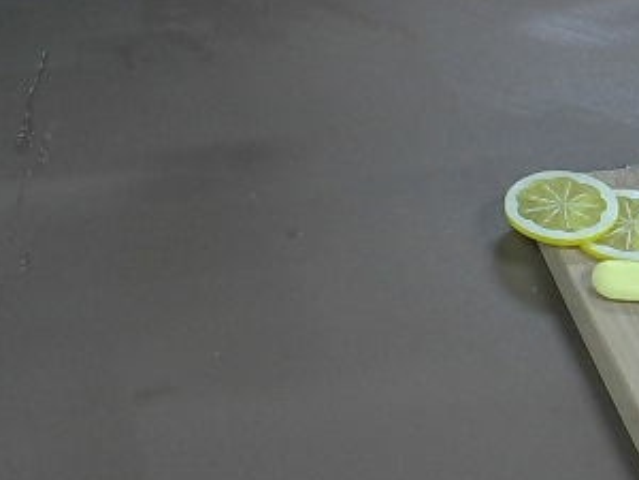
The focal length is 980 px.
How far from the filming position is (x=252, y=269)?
51.0 cm

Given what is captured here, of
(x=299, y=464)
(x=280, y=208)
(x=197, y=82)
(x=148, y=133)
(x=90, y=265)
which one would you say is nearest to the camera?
(x=299, y=464)

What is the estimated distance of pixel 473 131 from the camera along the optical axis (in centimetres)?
60.2

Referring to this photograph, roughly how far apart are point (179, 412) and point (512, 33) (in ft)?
1.258

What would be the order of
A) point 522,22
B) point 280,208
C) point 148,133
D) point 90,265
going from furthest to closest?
point 522,22
point 148,133
point 280,208
point 90,265

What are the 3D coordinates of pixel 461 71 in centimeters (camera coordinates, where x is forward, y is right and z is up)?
(65.1, 9.3, 11.0)

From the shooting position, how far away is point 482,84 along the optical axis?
641 millimetres

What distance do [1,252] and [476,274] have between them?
247mm

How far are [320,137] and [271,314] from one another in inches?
5.79

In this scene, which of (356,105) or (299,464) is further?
(356,105)

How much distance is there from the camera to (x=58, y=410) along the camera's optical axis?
0.440 metres

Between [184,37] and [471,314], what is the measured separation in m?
0.301

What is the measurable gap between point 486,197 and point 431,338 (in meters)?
0.114

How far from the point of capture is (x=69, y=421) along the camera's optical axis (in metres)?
0.436

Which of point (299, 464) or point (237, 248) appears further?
point (237, 248)

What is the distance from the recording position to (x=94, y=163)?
0.569 meters

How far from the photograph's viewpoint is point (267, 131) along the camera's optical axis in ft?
1.955

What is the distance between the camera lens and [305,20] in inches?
27.24

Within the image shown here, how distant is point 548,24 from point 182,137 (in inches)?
11.02

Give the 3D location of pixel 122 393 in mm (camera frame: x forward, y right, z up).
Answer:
(448, -90, -70)

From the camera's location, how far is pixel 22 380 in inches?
17.80

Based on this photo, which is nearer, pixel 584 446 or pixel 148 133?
pixel 584 446

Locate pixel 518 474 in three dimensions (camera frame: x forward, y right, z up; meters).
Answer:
(0.422, 0.086, -0.101)
